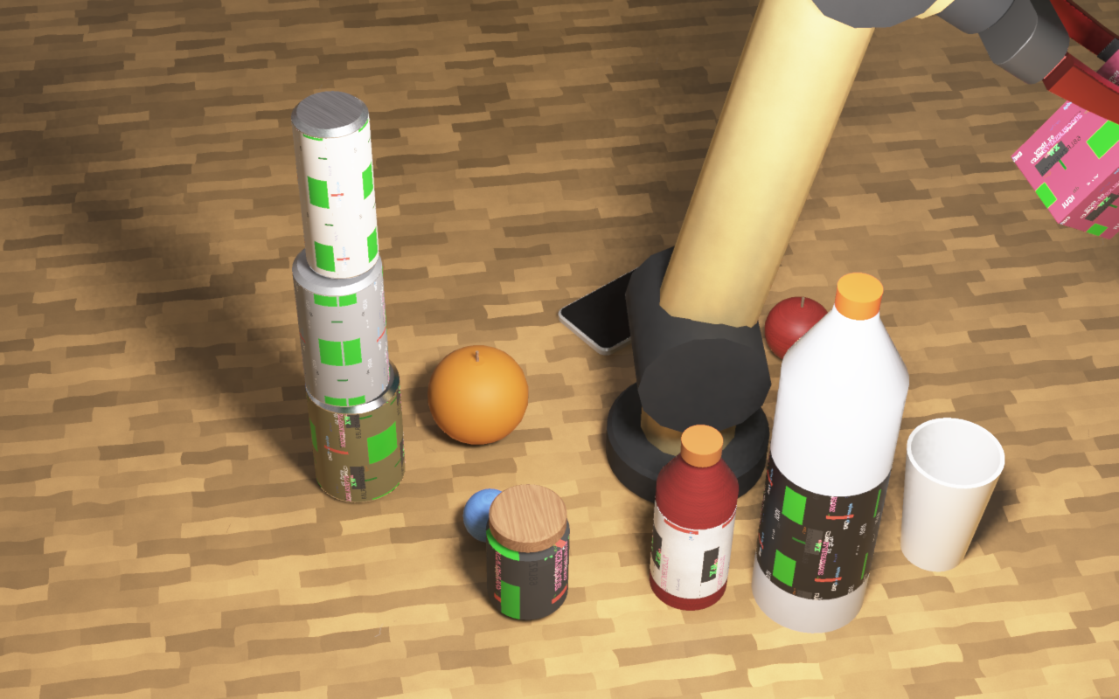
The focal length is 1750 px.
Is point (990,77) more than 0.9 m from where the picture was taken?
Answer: Yes.
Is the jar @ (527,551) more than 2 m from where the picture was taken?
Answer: No.
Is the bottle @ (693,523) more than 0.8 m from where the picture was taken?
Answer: Yes.
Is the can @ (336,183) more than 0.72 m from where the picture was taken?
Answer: Yes.
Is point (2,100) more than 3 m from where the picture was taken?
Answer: No.
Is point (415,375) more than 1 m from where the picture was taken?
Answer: Yes.
